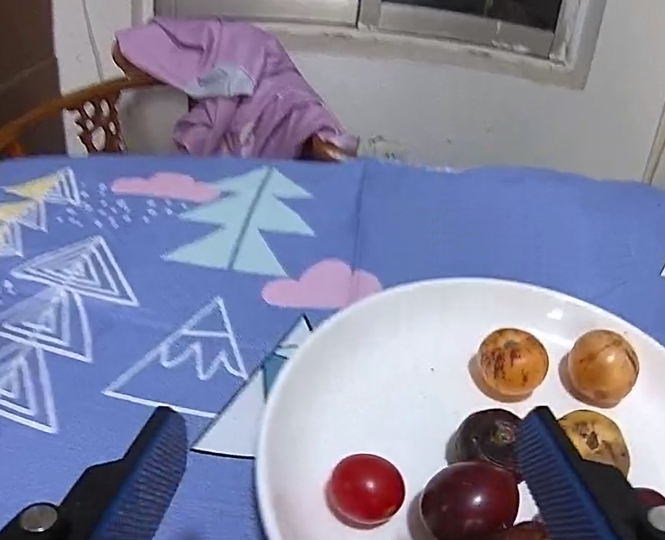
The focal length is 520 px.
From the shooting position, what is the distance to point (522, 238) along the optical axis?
412 mm

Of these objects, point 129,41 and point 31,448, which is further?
point 129,41

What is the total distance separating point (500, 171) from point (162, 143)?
968mm

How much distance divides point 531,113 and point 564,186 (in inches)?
33.74

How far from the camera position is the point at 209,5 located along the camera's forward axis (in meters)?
1.22

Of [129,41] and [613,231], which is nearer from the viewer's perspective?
[613,231]

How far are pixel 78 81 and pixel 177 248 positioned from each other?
3.627 feet

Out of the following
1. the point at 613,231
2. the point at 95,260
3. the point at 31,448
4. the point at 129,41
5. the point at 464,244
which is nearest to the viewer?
the point at 31,448

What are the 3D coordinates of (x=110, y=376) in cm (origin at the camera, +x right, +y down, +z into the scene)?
(-12.5, 5.9, 26.7)

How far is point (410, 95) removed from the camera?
4.034ft

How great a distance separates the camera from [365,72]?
120.6 cm

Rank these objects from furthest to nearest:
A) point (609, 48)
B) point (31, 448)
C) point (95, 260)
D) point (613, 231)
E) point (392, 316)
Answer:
point (609, 48) > point (613, 231) > point (95, 260) > point (392, 316) > point (31, 448)

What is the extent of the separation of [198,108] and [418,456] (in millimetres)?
890

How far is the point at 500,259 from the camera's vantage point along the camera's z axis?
1.264 ft

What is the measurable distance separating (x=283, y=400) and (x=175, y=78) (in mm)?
860

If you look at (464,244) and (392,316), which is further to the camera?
(464,244)

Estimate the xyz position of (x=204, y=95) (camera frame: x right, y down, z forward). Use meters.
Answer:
(-0.245, -0.332, 0.925)

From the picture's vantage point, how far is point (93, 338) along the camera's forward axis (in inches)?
11.32

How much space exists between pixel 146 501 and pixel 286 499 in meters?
0.12

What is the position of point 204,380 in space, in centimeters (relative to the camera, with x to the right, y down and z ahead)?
(-7.0, 6.0, 27.1)

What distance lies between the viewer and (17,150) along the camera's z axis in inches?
31.12

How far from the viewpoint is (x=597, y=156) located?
1301 mm

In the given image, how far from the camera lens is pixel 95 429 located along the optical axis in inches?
9.39
